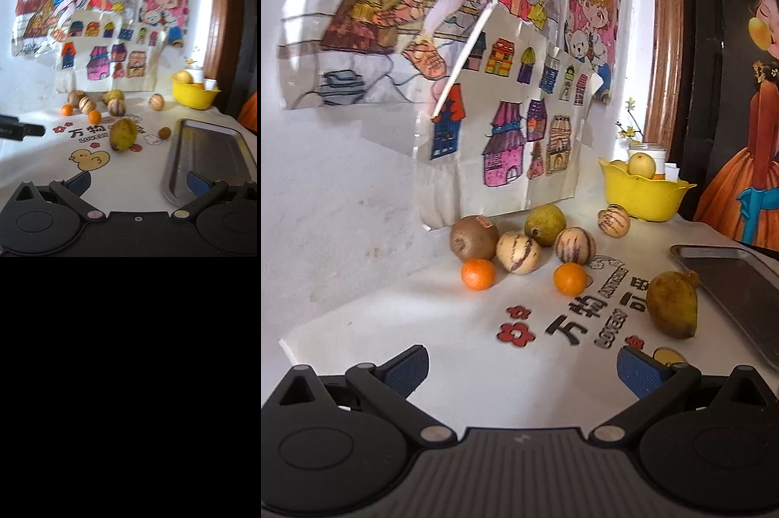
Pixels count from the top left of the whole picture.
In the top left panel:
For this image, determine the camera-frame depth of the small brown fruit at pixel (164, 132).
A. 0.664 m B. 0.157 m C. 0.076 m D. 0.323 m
D
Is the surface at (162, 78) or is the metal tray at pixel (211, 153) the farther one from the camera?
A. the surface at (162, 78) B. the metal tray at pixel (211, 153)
A
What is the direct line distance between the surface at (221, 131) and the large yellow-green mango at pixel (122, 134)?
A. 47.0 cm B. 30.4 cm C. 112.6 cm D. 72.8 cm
B
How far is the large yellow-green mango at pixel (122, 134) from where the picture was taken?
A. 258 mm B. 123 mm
A
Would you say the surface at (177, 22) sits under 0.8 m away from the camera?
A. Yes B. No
A
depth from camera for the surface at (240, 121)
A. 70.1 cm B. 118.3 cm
A
